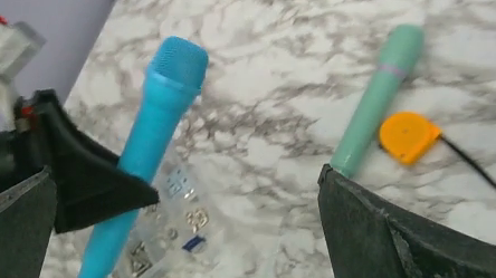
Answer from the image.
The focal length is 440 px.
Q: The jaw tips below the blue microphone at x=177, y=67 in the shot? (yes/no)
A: Yes.
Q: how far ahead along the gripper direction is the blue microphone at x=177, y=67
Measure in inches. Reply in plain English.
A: The gripper's remaining advance to be level with the blue microphone at x=177, y=67 is 6.9 inches.
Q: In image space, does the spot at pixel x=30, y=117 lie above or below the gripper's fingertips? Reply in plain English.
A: In the picture, the spot at pixel x=30, y=117 is above the gripper's fingertips.
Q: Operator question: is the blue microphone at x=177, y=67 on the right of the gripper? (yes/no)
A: no
